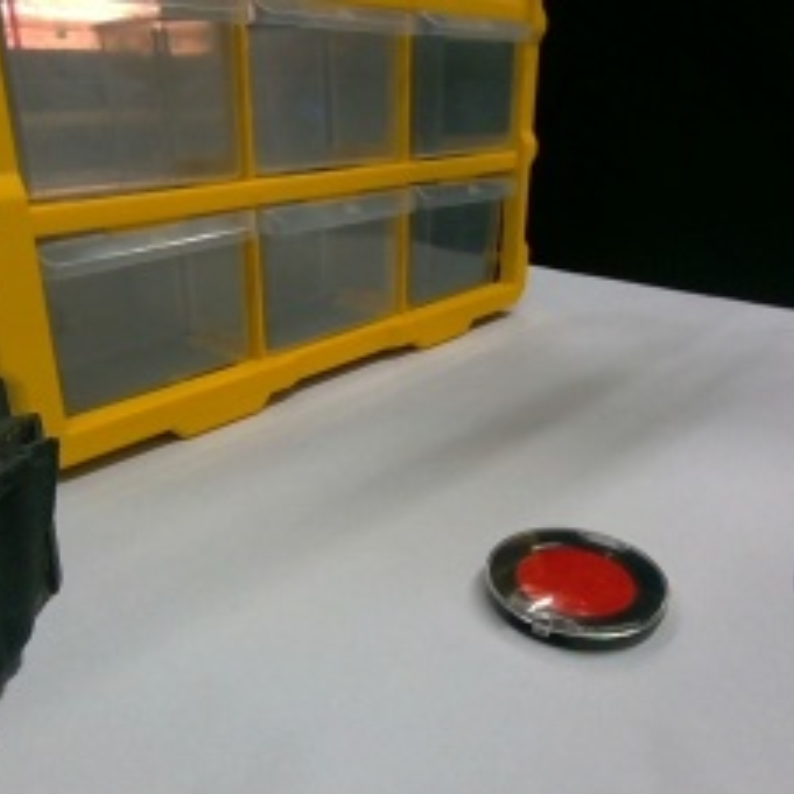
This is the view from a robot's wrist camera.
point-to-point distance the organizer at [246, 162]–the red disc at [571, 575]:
25 centimeters
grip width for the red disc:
4 centimeters
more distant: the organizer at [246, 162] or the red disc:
The organizer
